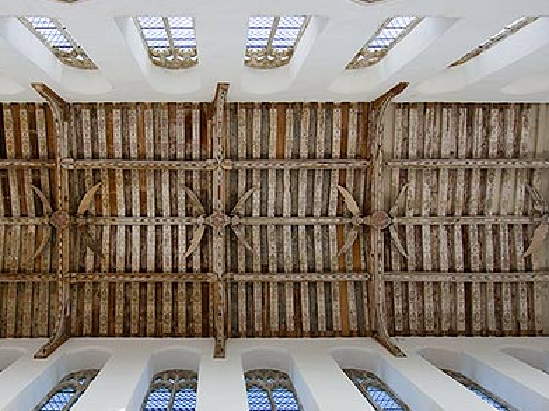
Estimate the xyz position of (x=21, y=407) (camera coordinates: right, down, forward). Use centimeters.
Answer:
(-378, 303, 631)

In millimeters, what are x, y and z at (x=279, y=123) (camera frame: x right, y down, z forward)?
(60, -1608, 9114)

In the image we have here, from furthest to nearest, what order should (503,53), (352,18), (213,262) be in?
(213,262) → (503,53) → (352,18)

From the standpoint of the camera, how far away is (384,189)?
9.74 m

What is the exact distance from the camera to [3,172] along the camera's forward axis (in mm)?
8750

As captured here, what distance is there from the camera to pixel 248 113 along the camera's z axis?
900 cm

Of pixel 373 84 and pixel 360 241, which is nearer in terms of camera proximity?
pixel 373 84

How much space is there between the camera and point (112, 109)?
28.5 ft

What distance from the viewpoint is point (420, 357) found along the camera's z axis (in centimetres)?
846

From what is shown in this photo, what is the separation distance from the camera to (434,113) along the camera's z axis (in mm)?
9530

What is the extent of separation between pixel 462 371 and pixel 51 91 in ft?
29.7

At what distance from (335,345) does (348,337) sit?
0.64 metres

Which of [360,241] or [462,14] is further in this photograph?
[360,241]

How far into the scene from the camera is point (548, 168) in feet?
32.4

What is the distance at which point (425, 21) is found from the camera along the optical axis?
6664mm

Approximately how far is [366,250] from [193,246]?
352 centimetres

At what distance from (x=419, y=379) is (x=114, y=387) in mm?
4662

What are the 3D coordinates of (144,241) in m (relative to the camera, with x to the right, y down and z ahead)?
(-2.71, 0.75, 9.21)

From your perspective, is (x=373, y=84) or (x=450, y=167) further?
(x=450, y=167)

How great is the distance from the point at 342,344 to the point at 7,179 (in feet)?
24.5

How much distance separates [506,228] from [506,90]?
294 cm

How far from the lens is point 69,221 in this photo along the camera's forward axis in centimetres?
864

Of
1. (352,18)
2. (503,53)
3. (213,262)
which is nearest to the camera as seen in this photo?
(352,18)
